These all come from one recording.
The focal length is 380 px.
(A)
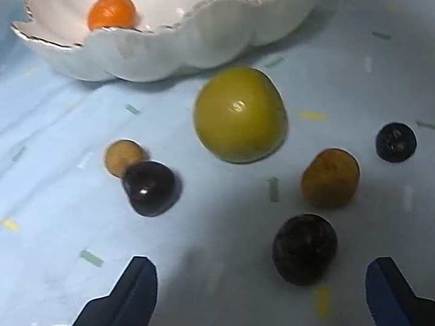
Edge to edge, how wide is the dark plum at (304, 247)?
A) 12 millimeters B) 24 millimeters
B) 24 millimeters
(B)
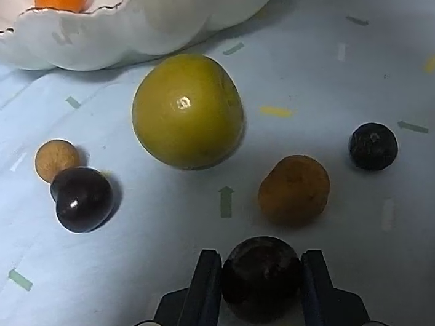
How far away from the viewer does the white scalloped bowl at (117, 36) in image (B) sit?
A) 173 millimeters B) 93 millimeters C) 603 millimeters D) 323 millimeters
A) 173 millimeters
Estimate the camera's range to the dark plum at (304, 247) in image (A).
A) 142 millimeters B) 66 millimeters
A) 142 millimeters
